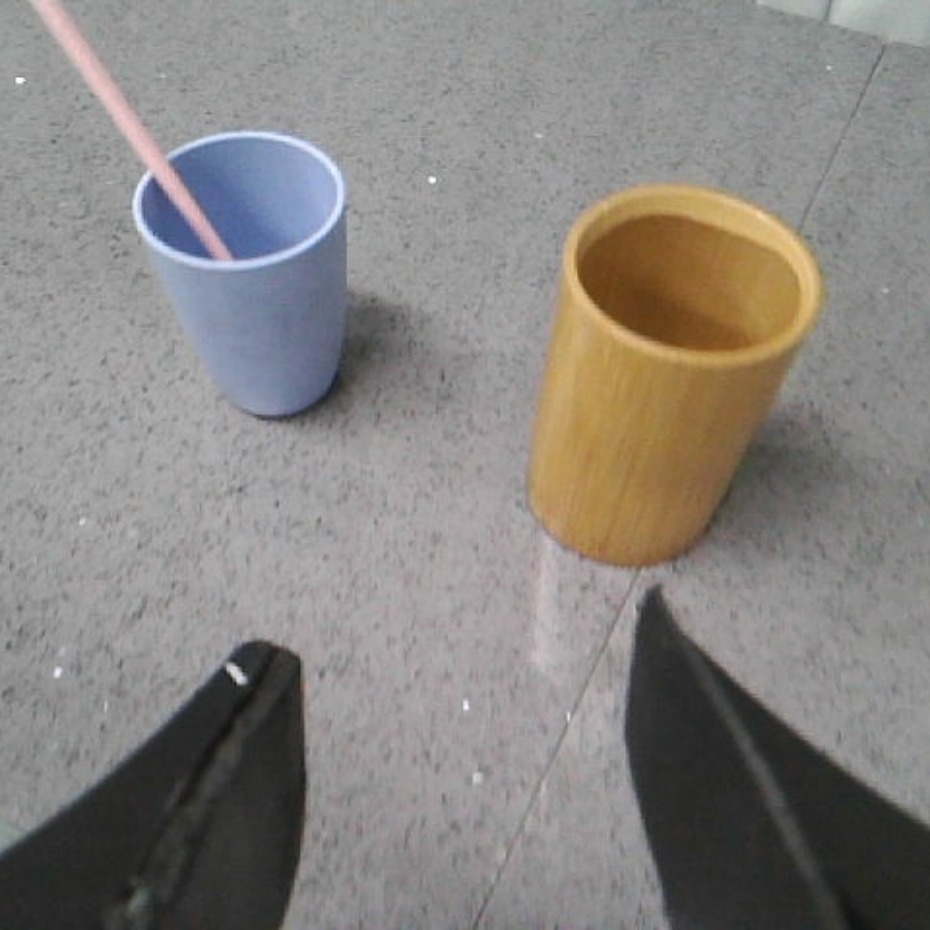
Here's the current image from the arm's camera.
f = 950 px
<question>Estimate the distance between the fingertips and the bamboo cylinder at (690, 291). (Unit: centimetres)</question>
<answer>26.6 centimetres</answer>
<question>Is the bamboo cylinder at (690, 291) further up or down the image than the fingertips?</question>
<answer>Up</answer>
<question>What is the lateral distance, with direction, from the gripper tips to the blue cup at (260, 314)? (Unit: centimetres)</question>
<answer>Left: 7.3 centimetres</answer>
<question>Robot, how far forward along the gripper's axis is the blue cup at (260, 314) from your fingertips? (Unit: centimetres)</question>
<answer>25.6 centimetres</answer>
